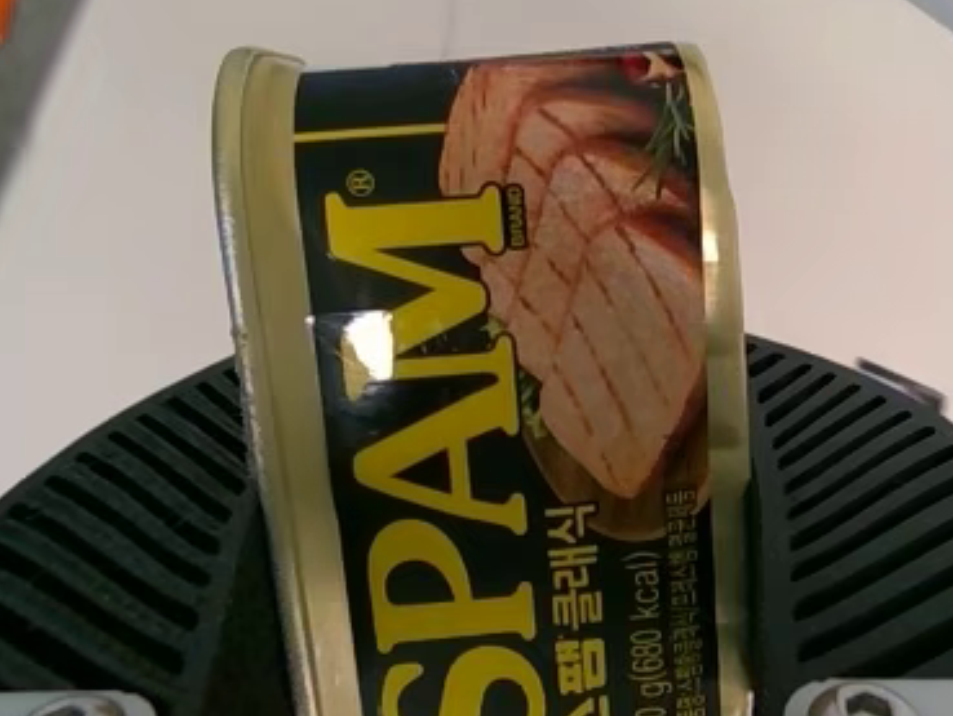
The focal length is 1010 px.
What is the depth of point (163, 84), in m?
0.351
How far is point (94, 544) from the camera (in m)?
0.089
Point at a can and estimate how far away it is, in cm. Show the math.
Location: (525, 456)
Edges: (258, 477), (746, 411)
Size in pixels = sqrt((746 - 258)^2 + (477 - 411)^2) = 492 px
Actual size ≈ 4.7 cm
Depth = focal length * actual size / size in pixels = 1010 * 4.7 / 492 = 9.6 cm
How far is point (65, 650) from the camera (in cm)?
7.9
